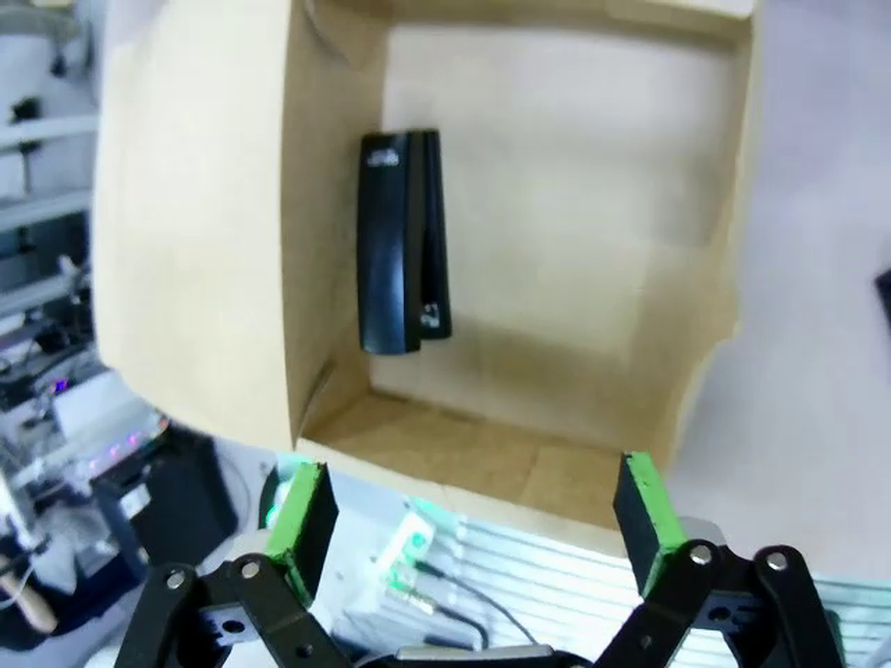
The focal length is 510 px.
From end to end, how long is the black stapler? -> Roughly 4.3 in
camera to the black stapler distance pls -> Roughly 9.5 in
